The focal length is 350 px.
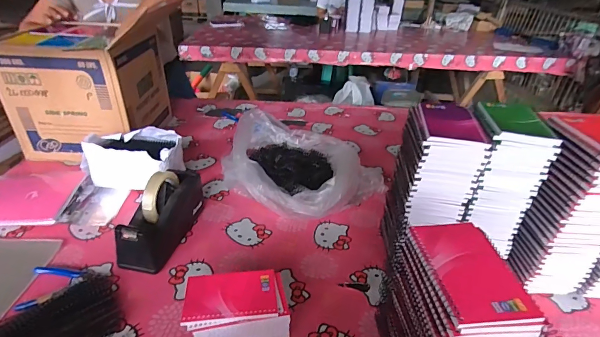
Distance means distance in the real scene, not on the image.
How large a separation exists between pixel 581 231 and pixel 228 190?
0.68 m

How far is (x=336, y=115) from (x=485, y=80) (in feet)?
5.46

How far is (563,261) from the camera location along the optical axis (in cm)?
57.2

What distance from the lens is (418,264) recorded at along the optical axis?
0.38 meters

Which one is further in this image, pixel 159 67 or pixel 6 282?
pixel 159 67

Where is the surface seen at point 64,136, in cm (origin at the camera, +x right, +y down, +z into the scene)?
(-61.3, -8.3, 91.3)

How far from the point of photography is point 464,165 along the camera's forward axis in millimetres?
496

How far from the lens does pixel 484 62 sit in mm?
2292

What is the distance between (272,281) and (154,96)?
2.454ft

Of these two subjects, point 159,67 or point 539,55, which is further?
point 539,55

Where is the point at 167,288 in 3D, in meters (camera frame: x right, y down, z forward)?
(-0.224, 0.204, 0.596)

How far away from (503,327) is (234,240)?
49.6 centimetres

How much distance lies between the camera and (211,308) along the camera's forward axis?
1.600 ft

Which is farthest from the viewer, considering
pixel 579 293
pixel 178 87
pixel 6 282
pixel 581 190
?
pixel 178 87

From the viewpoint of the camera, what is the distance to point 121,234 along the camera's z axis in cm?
58.4

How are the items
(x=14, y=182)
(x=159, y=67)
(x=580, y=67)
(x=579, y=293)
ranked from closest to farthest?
(x=579, y=293) → (x=14, y=182) → (x=159, y=67) → (x=580, y=67)

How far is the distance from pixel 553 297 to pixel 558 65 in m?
2.32

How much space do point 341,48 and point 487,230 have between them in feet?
6.76

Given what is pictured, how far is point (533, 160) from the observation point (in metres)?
0.52

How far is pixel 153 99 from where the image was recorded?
103.6 cm

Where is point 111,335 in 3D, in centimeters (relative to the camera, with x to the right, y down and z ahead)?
(-27.5, 24.4, 51.3)

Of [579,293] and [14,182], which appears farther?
[14,182]

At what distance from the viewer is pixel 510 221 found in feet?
1.91
